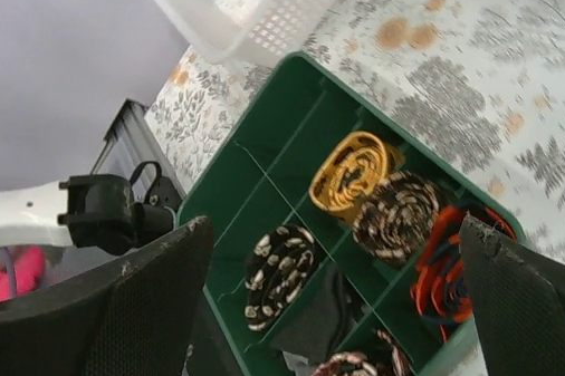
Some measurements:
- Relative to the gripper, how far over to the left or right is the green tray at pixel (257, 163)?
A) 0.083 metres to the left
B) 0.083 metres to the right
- A) 0.083 metres to the left
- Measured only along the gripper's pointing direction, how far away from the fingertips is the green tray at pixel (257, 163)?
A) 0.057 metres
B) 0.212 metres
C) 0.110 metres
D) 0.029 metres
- B) 0.212 metres
